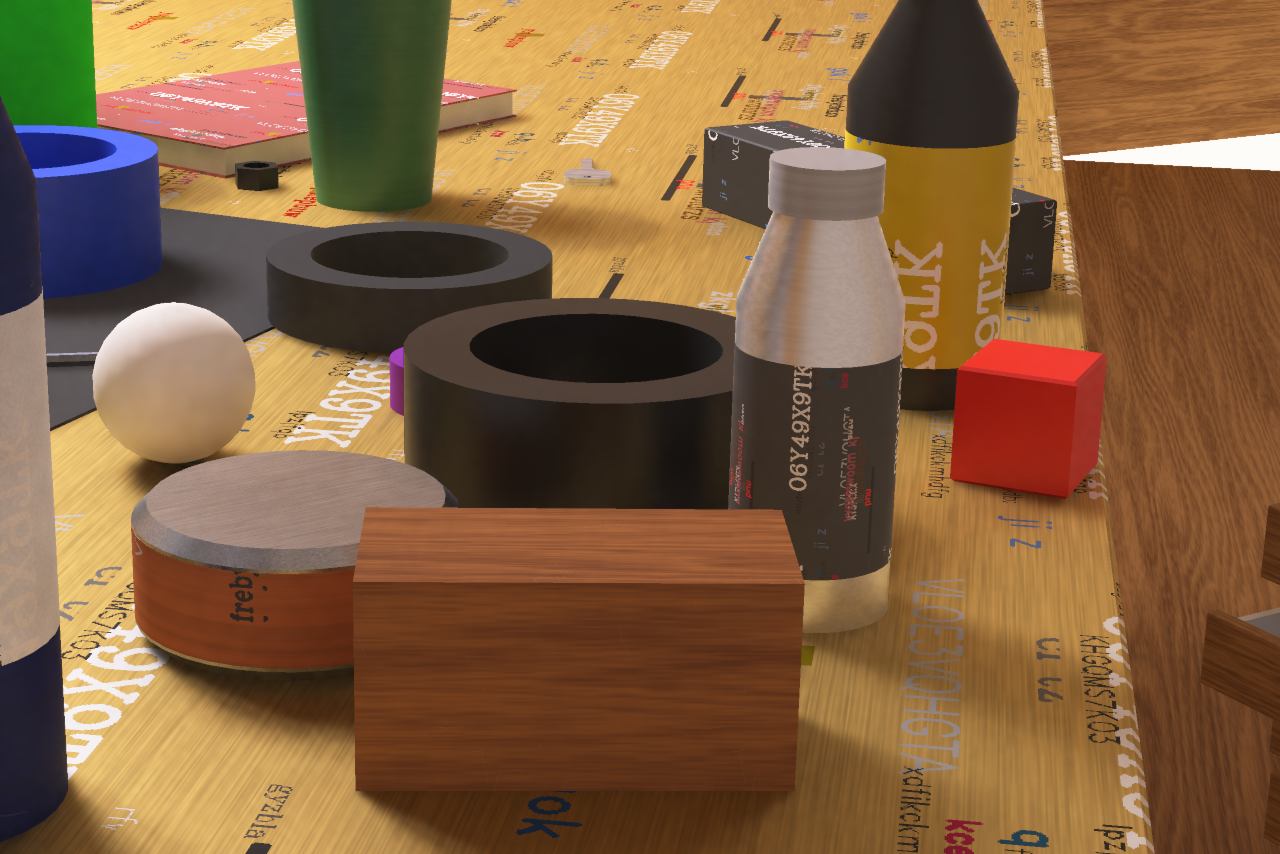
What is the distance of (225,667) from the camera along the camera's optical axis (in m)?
0.596

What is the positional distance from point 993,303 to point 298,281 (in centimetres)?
25.4

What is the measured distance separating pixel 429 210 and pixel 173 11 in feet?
2.154

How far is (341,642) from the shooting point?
1.951 ft

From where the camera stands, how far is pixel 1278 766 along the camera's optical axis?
2.370m

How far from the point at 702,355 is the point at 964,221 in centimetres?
12.3

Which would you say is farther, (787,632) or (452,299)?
(452,299)

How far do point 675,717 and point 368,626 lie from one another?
0.072 meters

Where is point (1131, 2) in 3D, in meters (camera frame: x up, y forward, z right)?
(0.934, 5.289, 1.081)

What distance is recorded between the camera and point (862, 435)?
2.043ft

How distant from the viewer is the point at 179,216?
1.079 m

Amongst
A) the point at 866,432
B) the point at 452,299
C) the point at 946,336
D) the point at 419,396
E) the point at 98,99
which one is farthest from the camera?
the point at 98,99

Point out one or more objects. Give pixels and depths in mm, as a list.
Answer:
- ball (173, 383): 728 mm
- bottle (822, 380): 615 mm

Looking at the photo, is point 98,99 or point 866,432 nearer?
point 866,432

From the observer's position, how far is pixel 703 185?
112.6 centimetres

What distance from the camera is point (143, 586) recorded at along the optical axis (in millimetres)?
609

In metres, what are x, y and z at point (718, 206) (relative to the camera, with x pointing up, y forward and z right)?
(0.102, 1.117, 0.036)

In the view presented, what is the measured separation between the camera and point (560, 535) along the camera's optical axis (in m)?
0.557
